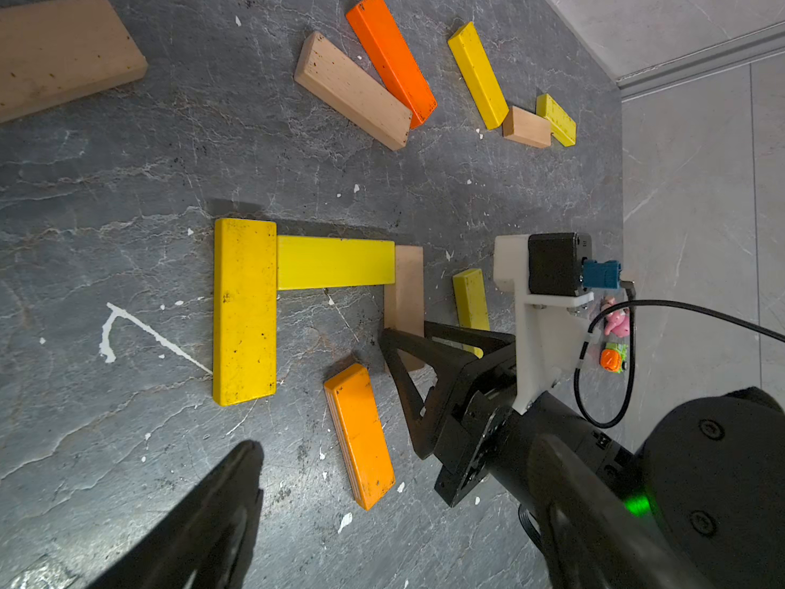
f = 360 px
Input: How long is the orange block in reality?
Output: 9.0 centimeters
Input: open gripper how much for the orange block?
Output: 3.1 centimeters
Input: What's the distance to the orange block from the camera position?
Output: 23.7 centimeters
